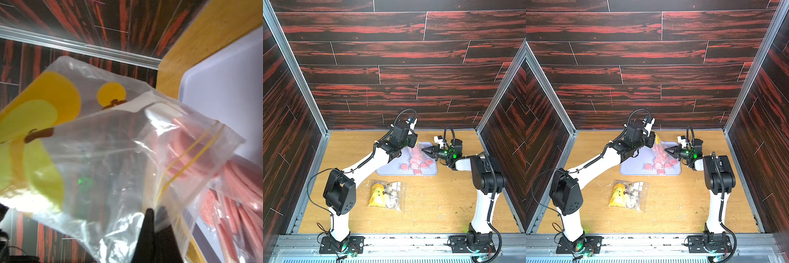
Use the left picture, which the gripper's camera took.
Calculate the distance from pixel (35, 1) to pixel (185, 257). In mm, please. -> Best guess: 661 mm.
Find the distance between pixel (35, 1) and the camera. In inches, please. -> Depth: 17.7 in.
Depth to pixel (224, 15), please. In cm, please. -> I'd say 23.1 cm.
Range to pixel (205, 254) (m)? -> About 0.212 m.
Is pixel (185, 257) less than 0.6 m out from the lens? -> Yes
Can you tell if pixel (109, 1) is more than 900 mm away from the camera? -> No
